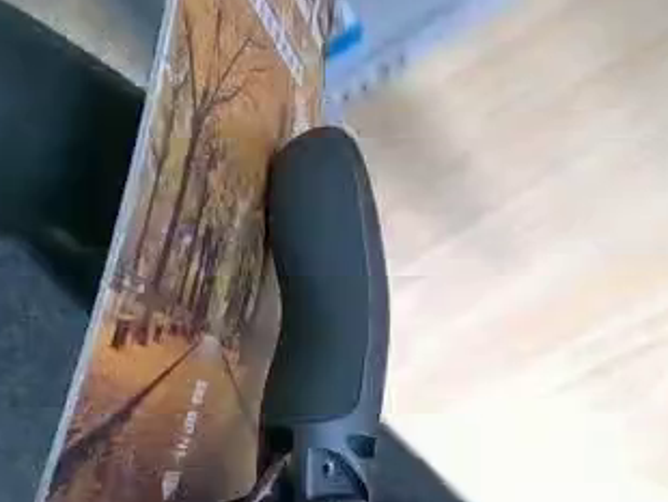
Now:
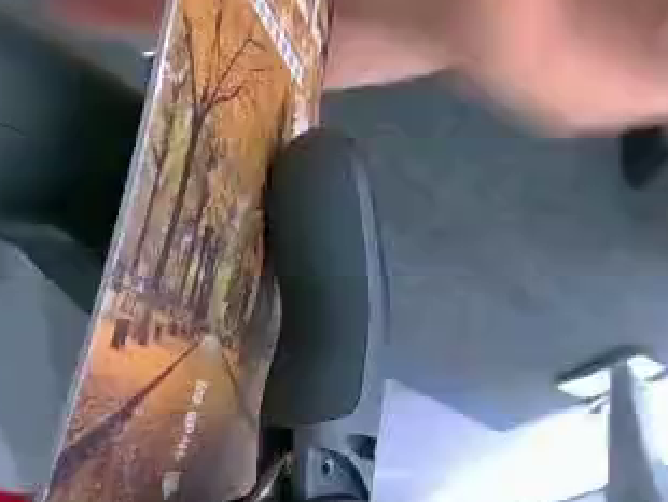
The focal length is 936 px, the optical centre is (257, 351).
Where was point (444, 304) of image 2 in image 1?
out of view
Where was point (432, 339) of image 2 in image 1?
out of view
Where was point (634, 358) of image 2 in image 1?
out of view
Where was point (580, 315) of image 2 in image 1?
out of view
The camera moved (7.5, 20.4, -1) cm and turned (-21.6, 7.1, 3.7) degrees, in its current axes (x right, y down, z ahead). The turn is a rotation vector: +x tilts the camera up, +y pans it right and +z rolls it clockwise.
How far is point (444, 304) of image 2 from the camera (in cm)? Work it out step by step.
Match in image 1: out of view, so can't triangulate
Depth ≈ 257.5 cm
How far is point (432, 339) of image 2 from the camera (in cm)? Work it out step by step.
Match in image 1: out of view, so can't triangulate
Depth ≈ 277.8 cm
